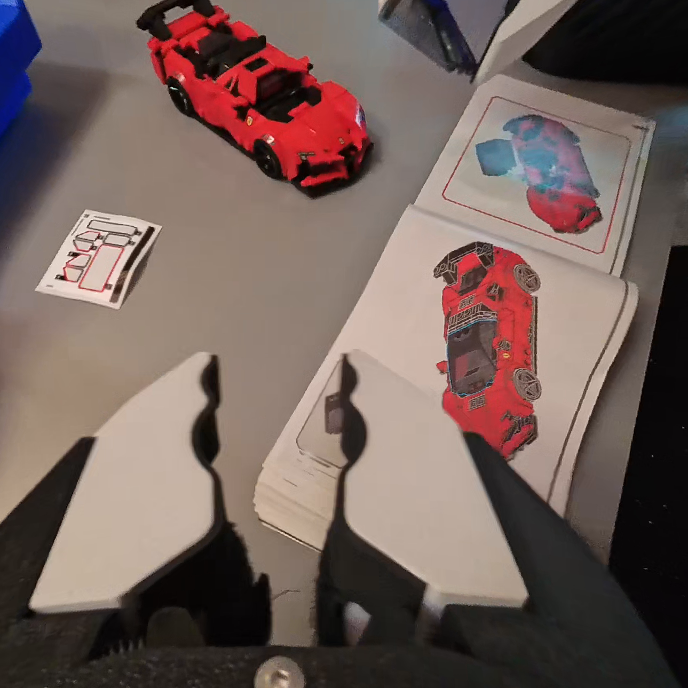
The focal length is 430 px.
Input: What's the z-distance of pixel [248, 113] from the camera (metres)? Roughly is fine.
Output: 0.28 m
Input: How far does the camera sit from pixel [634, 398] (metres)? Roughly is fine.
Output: 0.25 m
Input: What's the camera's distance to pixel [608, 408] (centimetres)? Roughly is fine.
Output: 24 cm
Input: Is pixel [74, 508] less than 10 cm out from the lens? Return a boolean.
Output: true
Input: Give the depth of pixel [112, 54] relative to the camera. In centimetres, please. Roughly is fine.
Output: 34 cm
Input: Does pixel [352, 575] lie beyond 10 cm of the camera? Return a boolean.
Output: false
